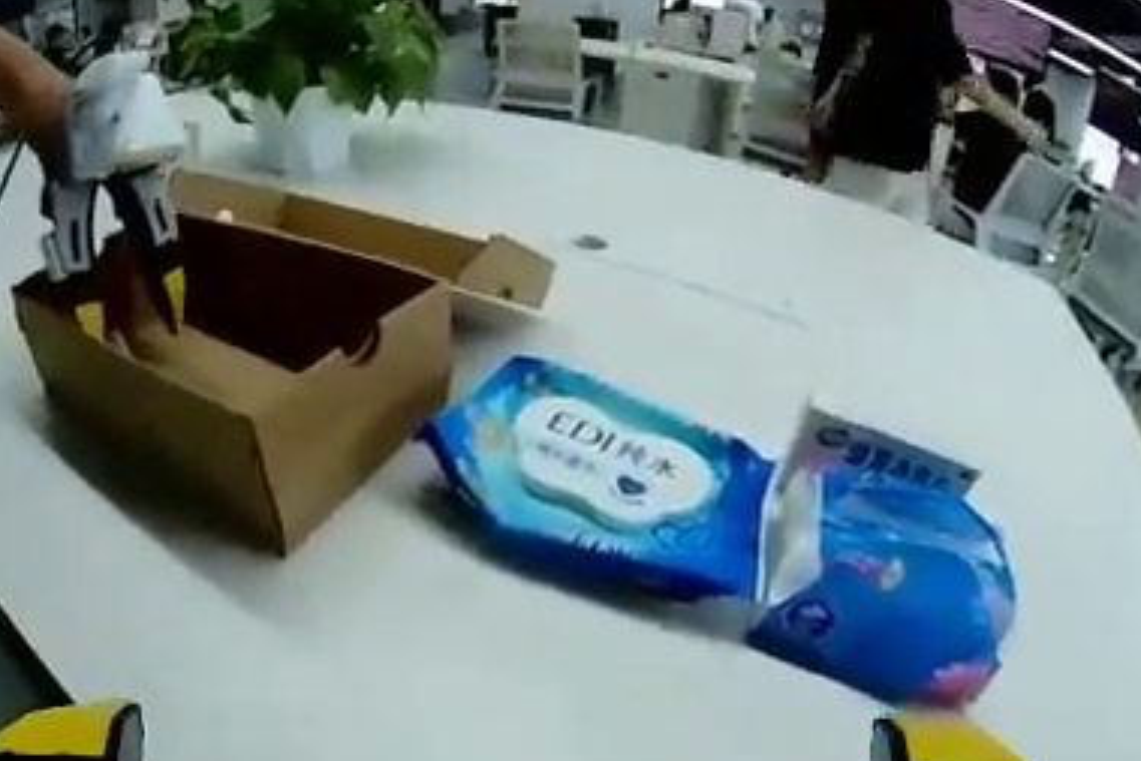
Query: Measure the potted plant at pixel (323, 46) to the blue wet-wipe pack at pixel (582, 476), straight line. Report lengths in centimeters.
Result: approx. 67.8 centimeters
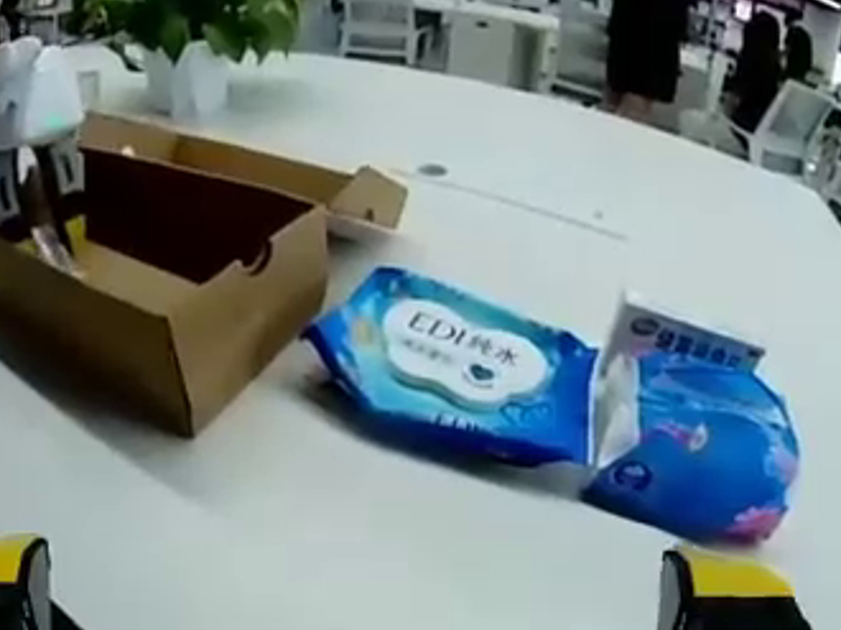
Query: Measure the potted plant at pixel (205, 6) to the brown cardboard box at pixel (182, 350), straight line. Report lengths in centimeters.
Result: approx. 65.8 centimeters
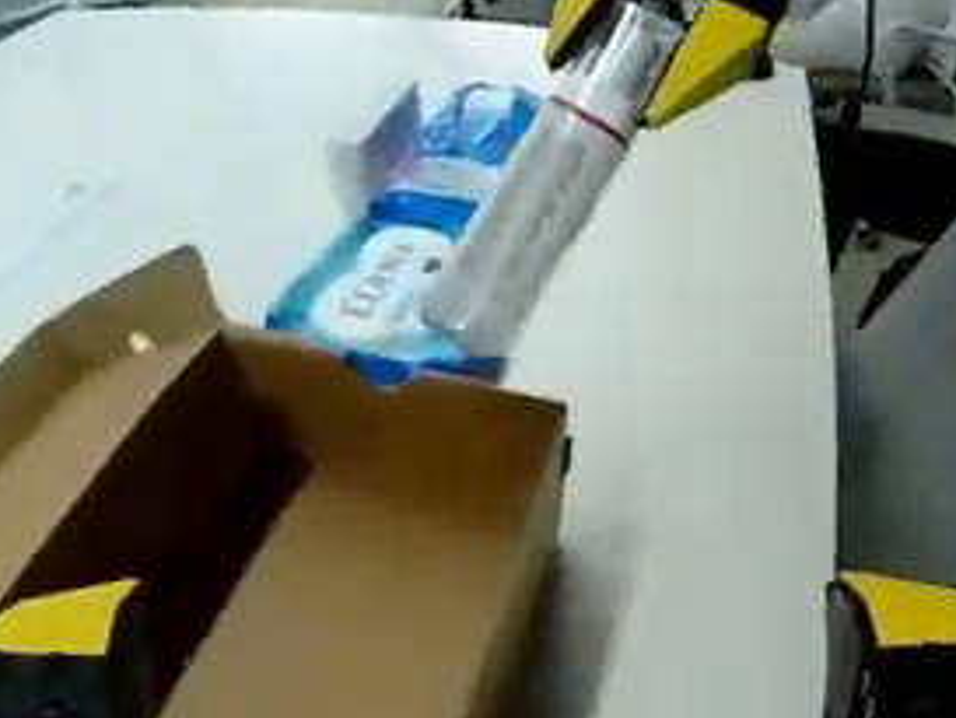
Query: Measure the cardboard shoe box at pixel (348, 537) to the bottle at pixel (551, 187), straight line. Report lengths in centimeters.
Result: approx. 19.2 centimeters
